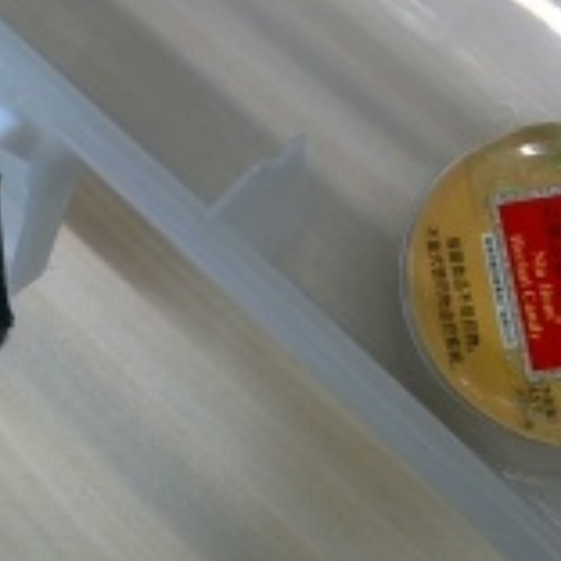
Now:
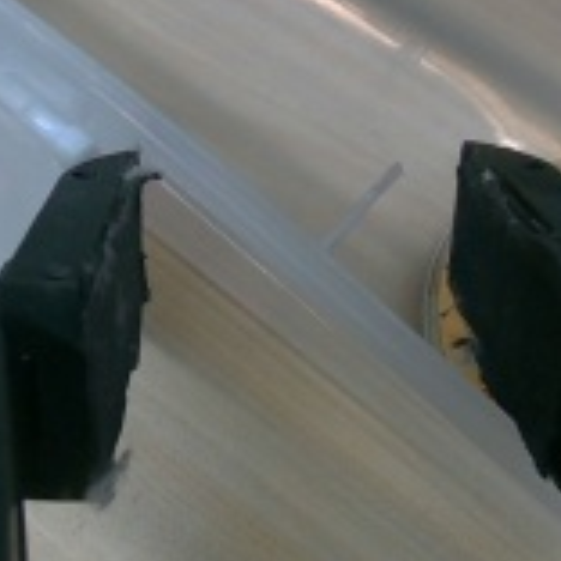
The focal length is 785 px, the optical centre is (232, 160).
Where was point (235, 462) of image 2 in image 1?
[347, 122]
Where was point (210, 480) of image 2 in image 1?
[324, 135]
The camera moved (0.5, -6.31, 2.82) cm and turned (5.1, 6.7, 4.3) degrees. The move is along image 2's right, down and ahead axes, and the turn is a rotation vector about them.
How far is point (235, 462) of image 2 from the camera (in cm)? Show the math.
Same point in image 1: (347, 122)
Lens distortion: small
Corrected for the turn = (347, 122) rotated by (-5.1, -6.7, -4.3) degrees = (254, 187)
Parallax in y = 187 - 462 = -275 px
Pixels from centre = 187 - 160 = 27 px
Depth = (focal length · move down - pixels from centre · move ahead) / parallax = (785 · (-6.31) - 27 · 2.82) / (-275) = (-4953.35 - 76.14) / (-275) = -5029.49 / (-275) = 18.3 cm
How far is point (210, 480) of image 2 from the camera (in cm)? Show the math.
Same point in image 1: (324, 135)
Lens distortion: small
Corrected for the turn = (324, 135) rotated by (-5.1, -6.7, -4.3) degrees = (232, 202)
Parallax in y = 202 - 480 = -278 px
Pixels from centre = 202 - 160 = 42 px
Depth = (focal length · move down - pixels from centre · move ahead) / parallax = (785 · (-6.31) - 42 · 2.82) / (-278) = (-4953.35 - 118.44) / (-278) = -5071.79 / (-278) = 18.2 cm
